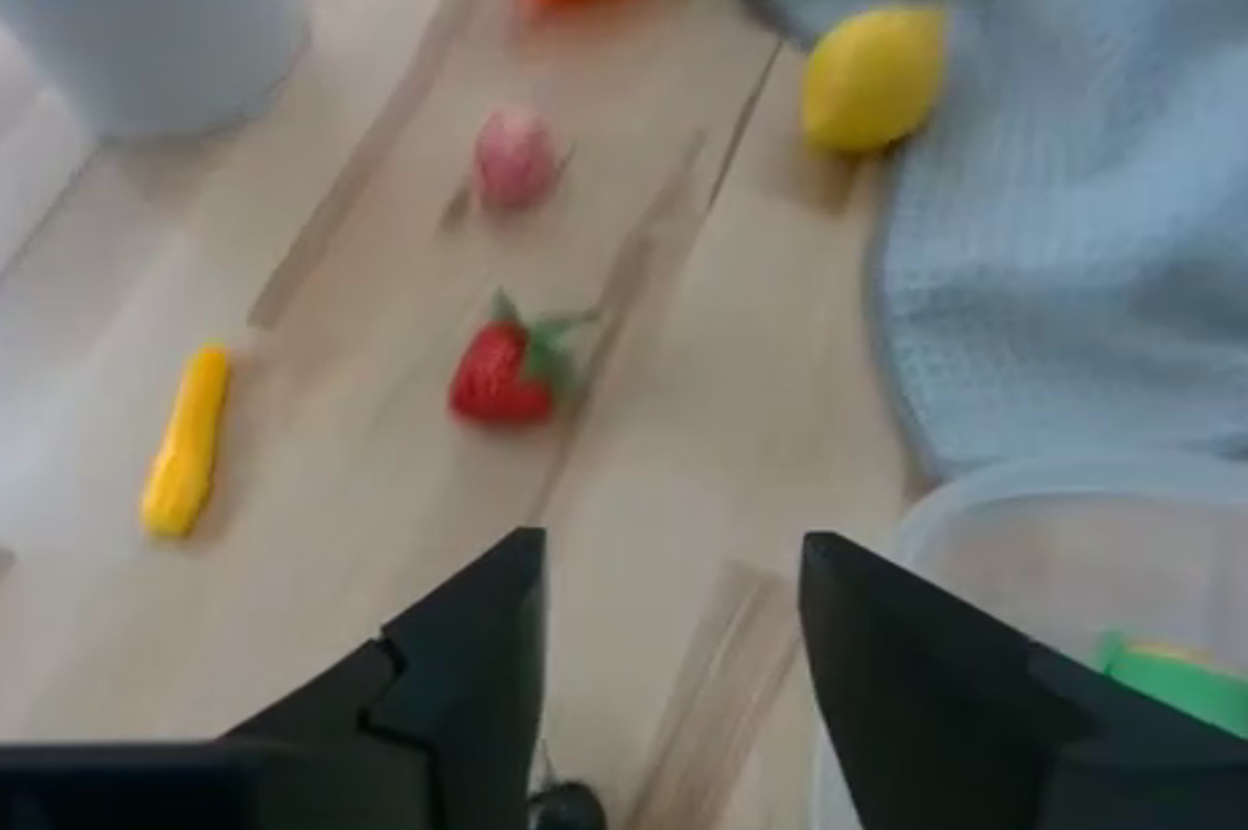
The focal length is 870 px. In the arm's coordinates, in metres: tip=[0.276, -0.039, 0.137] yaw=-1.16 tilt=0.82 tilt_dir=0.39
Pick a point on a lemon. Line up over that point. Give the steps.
Lemon: at (871, 78)
Spot straight below the gripper: (624, 720)
Offset right in the picture ≈ 0.082 m
Offset up in the picture ≈ 0.193 m
Picture right, in the arm's axes = (cos(yaw), sin(yaw)) = (cos(-1.16), sin(-1.16)) = (0.399, -0.917)
Picture up, in the arm's axes = (-sin(yaw), cos(yaw)) = (0.917, 0.399)
Move = offset right × picture right + offset up × picture up = 0.082 × (0.399, -0.917) + 0.193 × (0.917, 0.399) = (0.210, 0.002) m
Target = tip + move = (0.276, -0.039) + (0.210, 0.002) = (0.486, -0.037) m
Distance to move = √(0.210² + 0.002²) = 0.210 m
Lined up already (within 0.02 m)? 0.210 ≥ 0.02, so no
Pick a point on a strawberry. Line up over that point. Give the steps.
Strawberry: at (504, 373)
Spot straight below the gripper: (624, 720)
Offset right in the picture ≈ -0.034 m
Offset up in the picture ≈ 0.091 m
Picture right, in the arm's axes = (cos(yaw), sin(yaw)) = (cos(-1.16), sin(-1.16)) = (0.399, -0.917)
Picture up, in the arm's axes = (-sin(yaw), cos(yaw)) = (0.917, 0.399)
Move = offset right × picture right + offset up × picture up = -0.034 × (0.399, -0.917) + 0.091 × (0.917, 0.399) = (0.070, 0.067) m
Target = tip + move = (0.276, -0.039) + (0.070, 0.067) = (0.346, 0.028) m
Distance to move = √(0.070² + 0.067²) = 0.097 m
Lined up already (within 0.02 m)? 0.097 ≥ 0.02, so no
